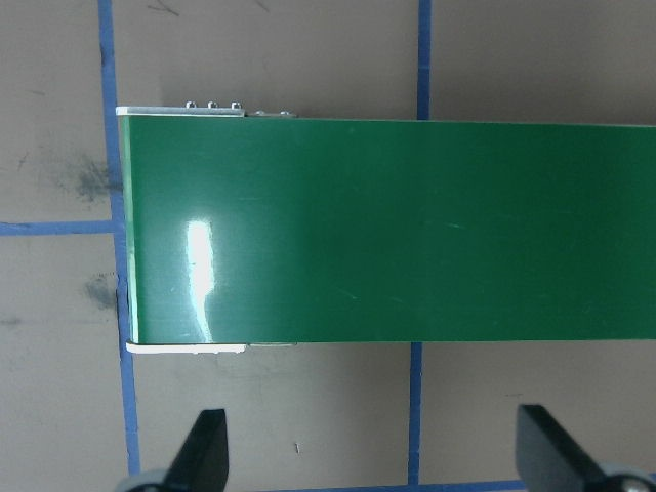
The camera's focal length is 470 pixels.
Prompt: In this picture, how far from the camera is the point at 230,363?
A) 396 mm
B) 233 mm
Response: A) 396 mm

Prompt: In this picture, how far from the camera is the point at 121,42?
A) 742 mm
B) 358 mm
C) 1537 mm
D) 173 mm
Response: B) 358 mm

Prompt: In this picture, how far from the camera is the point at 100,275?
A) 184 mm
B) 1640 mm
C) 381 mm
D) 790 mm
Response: C) 381 mm

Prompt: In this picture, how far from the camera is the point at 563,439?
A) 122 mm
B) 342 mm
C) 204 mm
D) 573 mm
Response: A) 122 mm

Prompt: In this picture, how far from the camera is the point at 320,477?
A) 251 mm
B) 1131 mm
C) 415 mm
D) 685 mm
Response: C) 415 mm

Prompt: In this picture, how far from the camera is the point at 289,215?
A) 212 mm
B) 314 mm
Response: B) 314 mm

